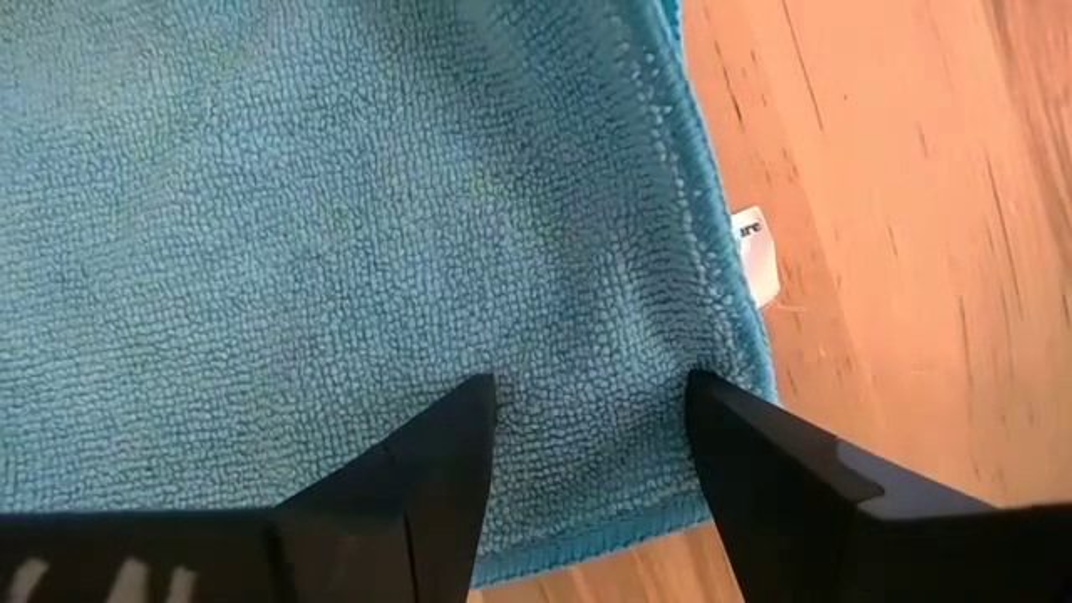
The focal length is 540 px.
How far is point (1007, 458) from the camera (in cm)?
10.6
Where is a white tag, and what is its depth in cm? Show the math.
Pixel: (756, 252)
Edge pixels: (745, 208), (771, 302)
Size in pixels = sqrt((771 - 745)^2 + (302 - 208)^2) = 98 px
Real size: about 1.9 cm
Depth = focal length * real size / size in pixels = 540 * 1.9 / 98 = 10.5 cm
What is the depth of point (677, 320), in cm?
10.3
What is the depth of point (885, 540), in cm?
5.3
